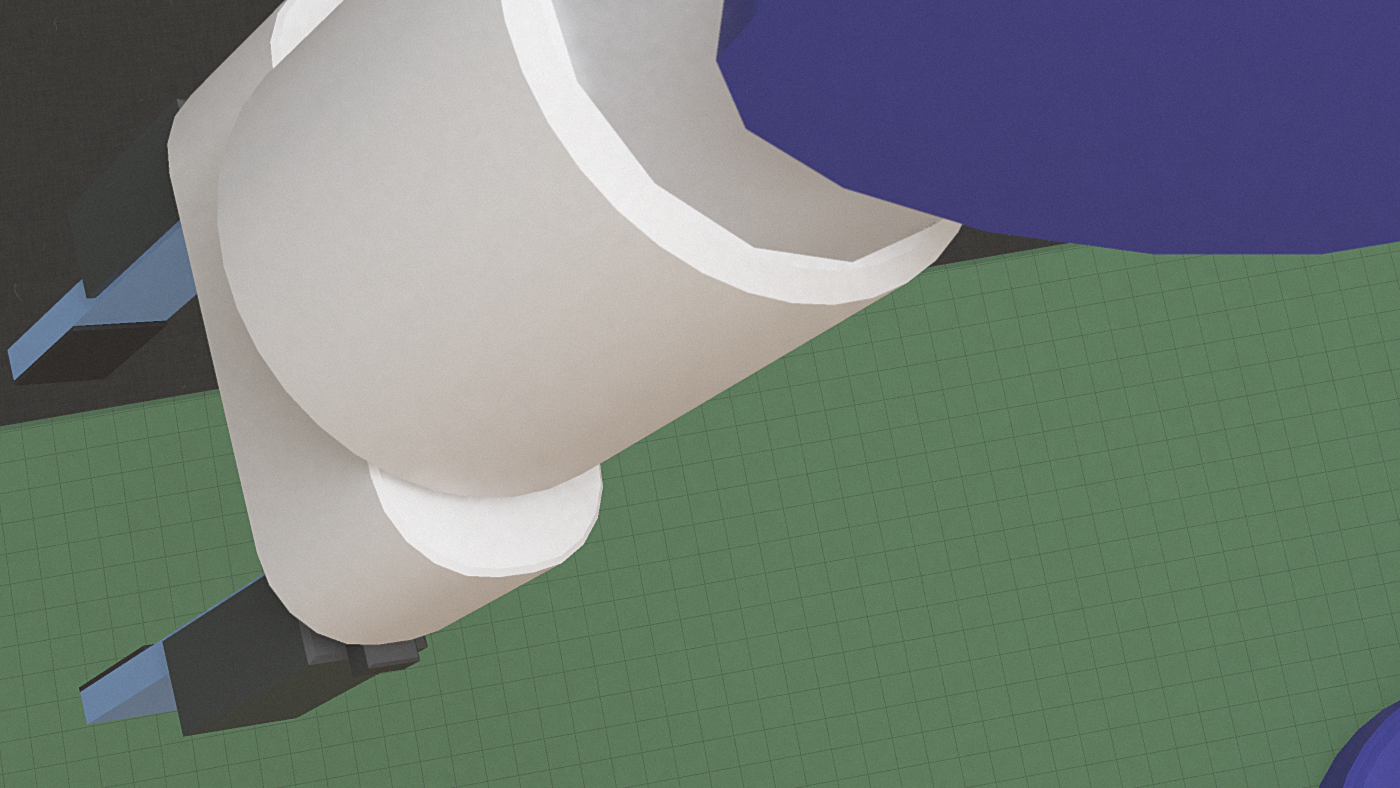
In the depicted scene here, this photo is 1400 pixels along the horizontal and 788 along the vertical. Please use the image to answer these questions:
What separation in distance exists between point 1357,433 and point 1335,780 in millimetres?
104

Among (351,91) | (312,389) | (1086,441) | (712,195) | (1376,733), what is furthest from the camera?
(1086,441)

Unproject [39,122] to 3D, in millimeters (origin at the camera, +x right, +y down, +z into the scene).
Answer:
(-412, -169, 1669)

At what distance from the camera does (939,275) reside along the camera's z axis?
769 mm

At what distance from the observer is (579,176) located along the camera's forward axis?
293mm

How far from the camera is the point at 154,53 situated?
168.3cm

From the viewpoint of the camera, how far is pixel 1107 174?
0.867 feet

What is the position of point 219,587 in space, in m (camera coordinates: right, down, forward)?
(-0.133, 0.053, 0.739)

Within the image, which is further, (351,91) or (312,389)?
(312,389)

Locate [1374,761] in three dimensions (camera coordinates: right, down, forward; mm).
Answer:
(178, 97, 707)

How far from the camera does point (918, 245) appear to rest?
0.313 metres

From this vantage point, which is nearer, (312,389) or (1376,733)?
(312,389)

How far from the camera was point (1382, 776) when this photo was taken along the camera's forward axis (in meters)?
0.706

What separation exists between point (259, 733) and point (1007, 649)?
207 millimetres

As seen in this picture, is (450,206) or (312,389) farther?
(312,389)

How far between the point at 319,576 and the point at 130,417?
1.289 feet

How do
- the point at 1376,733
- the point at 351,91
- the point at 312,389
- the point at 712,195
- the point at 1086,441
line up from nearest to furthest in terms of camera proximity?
the point at 712,195 → the point at 351,91 → the point at 312,389 → the point at 1376,733 → the point at 1086,441

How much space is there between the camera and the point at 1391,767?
70.6cm

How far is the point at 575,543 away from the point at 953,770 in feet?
1.268

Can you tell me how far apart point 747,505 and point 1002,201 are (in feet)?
1.568

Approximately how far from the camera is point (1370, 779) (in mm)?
705

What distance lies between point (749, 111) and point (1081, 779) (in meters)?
0.506

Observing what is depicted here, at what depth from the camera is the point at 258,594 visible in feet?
1.311
